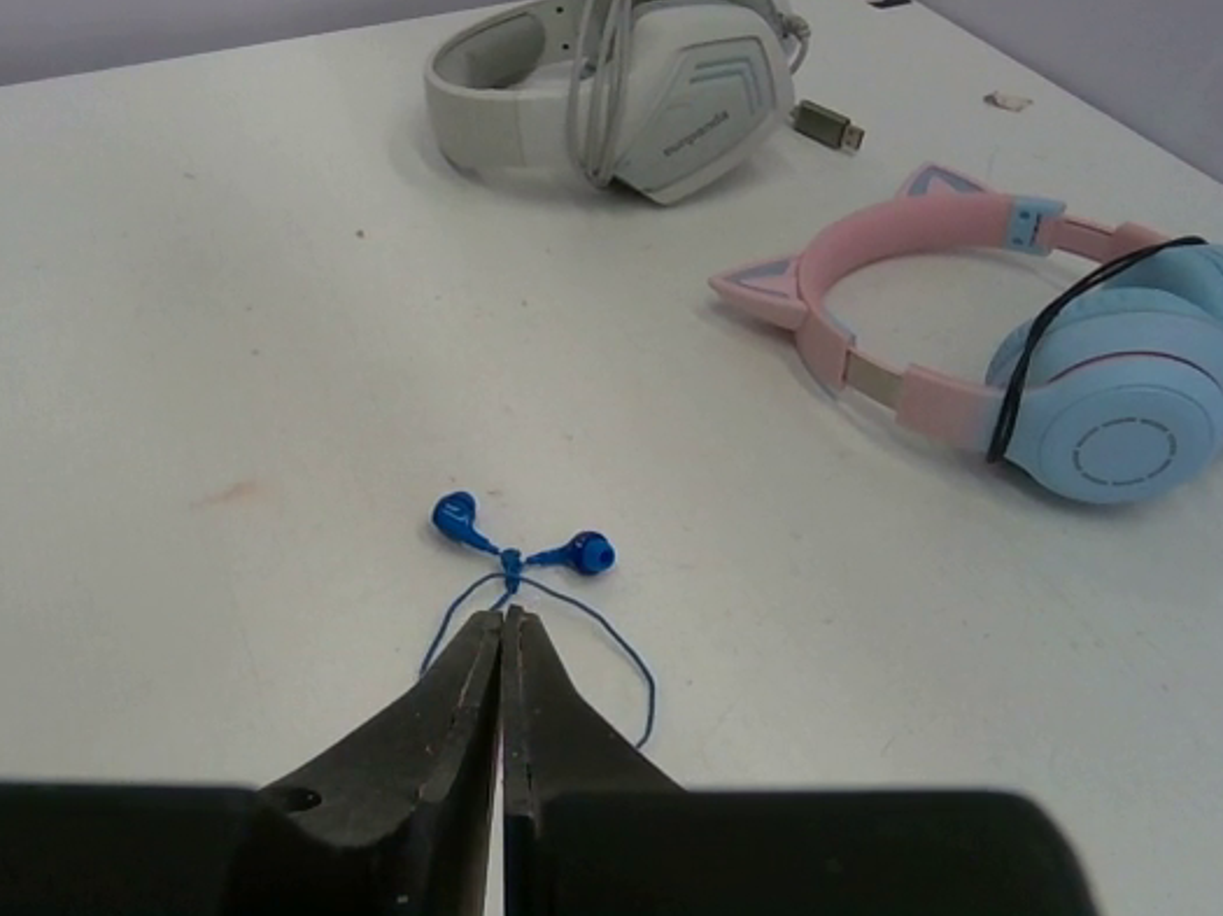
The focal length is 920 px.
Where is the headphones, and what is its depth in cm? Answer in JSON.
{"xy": [683, 52], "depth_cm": 44.8}
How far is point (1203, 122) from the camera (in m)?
0.55
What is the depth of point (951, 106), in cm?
59.7
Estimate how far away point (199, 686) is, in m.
0.32
